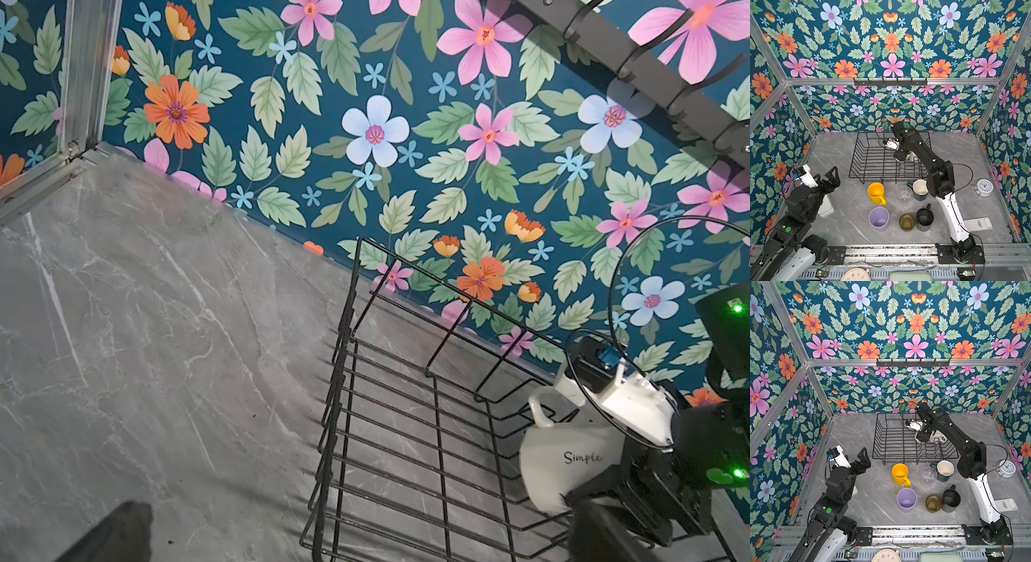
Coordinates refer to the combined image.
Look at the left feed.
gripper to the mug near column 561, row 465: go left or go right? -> right
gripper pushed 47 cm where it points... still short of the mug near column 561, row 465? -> no
